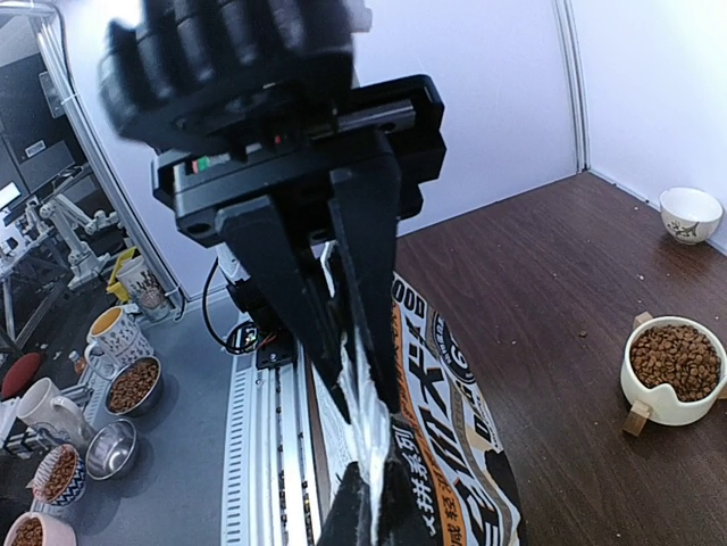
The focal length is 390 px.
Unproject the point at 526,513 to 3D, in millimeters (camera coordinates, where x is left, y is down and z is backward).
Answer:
(-152, 235, -301)

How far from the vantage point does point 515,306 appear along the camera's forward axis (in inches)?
20.95

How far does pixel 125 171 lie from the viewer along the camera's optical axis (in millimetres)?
658

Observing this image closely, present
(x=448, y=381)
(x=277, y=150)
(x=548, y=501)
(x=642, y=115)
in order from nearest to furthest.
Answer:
1. (x=277, y=150)
2. (x=448, y=381)
3. (x=548, y=501)
4. (x=642, y=115)

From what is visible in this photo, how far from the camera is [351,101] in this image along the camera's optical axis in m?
0.12

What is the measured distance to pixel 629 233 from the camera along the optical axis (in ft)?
1.88

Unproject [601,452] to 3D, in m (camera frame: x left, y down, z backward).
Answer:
(-0.241, 0.189, -0.320)

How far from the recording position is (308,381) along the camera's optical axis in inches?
21.09

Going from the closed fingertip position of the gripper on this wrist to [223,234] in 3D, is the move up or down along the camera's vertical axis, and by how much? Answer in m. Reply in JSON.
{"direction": "up", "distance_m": 0.065}

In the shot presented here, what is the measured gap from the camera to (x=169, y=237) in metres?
0.75

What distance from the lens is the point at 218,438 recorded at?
48.6 cm

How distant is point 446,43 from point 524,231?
0.39 meters

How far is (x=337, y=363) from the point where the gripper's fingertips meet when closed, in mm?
39

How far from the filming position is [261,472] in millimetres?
426

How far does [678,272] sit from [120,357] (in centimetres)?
98.1

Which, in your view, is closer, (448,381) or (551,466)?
(448,381)

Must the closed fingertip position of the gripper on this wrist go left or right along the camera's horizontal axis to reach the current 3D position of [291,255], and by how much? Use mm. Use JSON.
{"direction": "left", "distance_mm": 25}

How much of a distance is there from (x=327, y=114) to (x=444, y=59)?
2.232 ft

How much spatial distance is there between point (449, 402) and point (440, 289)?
396 millimetres

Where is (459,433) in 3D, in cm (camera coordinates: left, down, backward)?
(-5.4, 9.8, -21.4)

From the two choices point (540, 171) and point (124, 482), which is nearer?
point (124, 482)

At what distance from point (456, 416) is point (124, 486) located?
1.756ft

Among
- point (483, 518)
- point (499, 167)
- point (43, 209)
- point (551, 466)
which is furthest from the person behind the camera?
point (43, 209)

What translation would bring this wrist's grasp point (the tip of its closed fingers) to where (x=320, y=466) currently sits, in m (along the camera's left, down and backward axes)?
(0.059, 0.179, -0.324)

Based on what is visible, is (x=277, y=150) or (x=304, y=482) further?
(x=304, y=482)

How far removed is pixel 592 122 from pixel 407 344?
0.81 m

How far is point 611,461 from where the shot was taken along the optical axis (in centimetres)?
30.7
